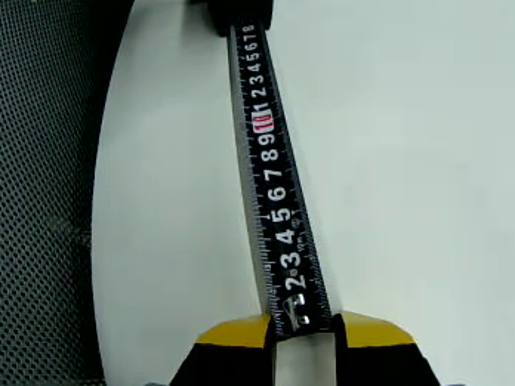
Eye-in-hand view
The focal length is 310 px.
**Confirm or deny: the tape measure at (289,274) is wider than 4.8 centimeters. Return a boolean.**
False

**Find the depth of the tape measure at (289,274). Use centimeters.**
12.2 centimeters.

